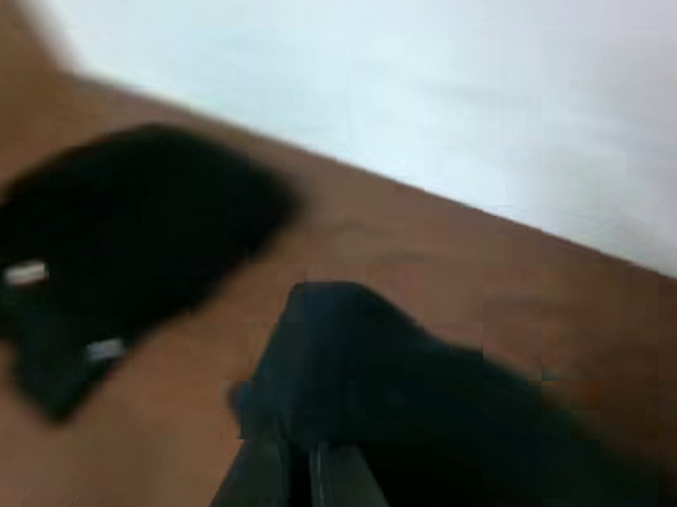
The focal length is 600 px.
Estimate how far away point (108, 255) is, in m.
0.590
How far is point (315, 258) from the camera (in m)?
0.628
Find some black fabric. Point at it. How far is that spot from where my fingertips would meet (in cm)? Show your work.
Where the fingertips would meet: pixel (300, 457), depth: about 9.5 cm
Black fabric: pixel (150, 207), depth: about 60.4 cm
Forward = object depth - fingertip depth = 60.4 - 9.5 = 50.9 cm
Right of the fingertips: about -15.3 cm
Down from the fingertips: about -6.6 cm
Total distance = sqrt(forward^2 + right^2 + down^2) = sqrt(50.9^2 + (-15.3)^2 + (-6.6)^2) = 53.6 cm
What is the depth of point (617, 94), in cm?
43.1
